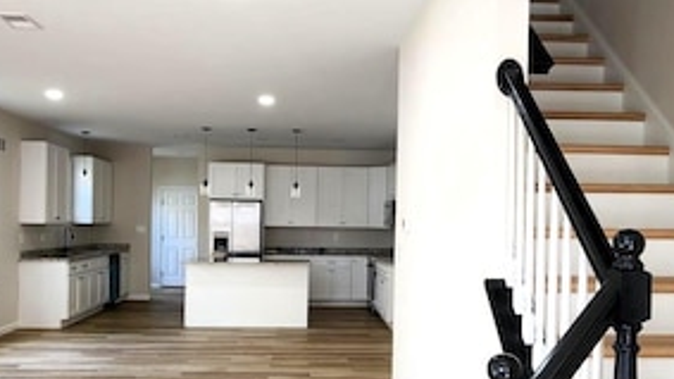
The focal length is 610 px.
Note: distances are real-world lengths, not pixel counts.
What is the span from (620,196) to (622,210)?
7 centimetres

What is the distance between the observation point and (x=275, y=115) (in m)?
6.79

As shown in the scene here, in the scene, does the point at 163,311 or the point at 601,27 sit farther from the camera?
the point at 163,311

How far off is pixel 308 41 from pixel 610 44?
1.87m

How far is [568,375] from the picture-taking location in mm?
1174

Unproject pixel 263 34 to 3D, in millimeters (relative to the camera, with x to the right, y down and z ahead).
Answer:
(-474, -962, 3898)

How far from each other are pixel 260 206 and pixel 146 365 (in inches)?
162

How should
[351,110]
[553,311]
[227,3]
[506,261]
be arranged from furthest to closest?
[351,110] → [227,3] → [506,261] → [553,311]

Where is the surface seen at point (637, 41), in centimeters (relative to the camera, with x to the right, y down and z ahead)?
(168, -82, 351)

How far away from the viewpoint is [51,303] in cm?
708

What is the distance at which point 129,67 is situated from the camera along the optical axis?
4.79 m

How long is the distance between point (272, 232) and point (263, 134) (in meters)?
1.94

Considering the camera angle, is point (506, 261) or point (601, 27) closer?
point (506, 261)

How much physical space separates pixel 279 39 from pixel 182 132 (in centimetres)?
457

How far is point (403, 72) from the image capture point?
392 cm

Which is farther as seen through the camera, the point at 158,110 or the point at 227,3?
the point at 158,110

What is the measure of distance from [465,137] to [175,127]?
592 cm

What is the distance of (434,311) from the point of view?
284 centimetres

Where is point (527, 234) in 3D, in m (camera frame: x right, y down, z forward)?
(0.59, 0.15, 1.90)

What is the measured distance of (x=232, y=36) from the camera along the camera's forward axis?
3961mm

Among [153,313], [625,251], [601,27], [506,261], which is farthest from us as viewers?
[153,313]

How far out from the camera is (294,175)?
31.3ft

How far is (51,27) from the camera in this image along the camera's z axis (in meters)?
3.82
